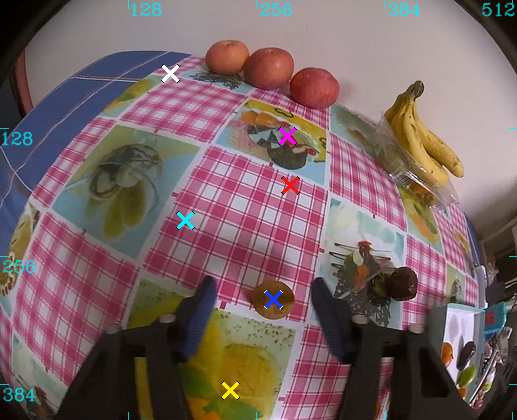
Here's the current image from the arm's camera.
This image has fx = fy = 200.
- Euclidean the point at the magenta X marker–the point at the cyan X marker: 141 millimetres
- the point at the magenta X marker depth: 201 millimetres
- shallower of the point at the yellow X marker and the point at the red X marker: The point at the yellow X marker
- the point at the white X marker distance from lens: 213 millimetres
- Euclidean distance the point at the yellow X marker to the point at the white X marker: 384 millimetres
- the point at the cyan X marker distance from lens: 136 millimetres
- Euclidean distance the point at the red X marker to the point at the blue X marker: 103 millimetres
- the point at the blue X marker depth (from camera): 112 millimetres
